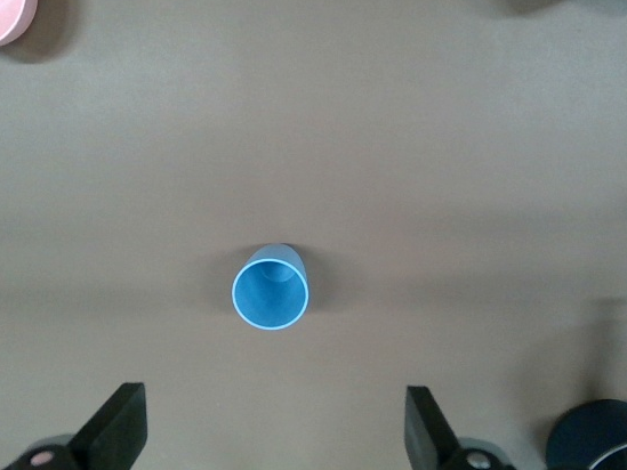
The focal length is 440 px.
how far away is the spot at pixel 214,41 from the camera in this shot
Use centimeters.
The camera is 49.1 centimeters from the spot at pixel 214,41.
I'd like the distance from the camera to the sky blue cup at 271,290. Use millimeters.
531 millimeters or so.
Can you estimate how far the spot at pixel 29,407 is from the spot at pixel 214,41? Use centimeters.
About 55.5 centimeters apart.
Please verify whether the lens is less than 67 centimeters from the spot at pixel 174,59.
yes
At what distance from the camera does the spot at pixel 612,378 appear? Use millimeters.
Its depth is about 593 millimeters.
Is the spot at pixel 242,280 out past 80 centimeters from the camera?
no
